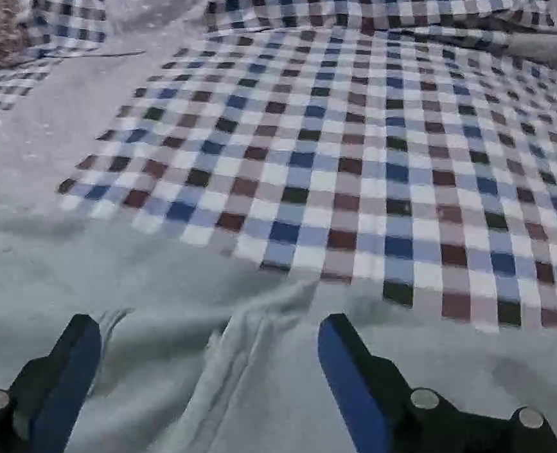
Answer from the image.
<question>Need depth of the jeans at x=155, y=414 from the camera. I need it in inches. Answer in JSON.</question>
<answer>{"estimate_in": 8.2}</answer>
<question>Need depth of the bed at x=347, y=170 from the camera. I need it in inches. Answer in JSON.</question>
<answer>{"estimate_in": 15.3}</answer>
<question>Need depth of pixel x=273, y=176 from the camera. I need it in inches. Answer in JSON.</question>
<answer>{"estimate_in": 15.1}</answer>
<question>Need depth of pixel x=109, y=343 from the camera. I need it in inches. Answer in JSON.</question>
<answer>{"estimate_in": 8.5}</answer>
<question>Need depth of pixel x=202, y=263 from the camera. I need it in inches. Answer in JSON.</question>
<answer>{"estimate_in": 10.4}</answer>
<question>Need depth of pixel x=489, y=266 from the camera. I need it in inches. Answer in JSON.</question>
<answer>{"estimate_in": 11.9}</answer>
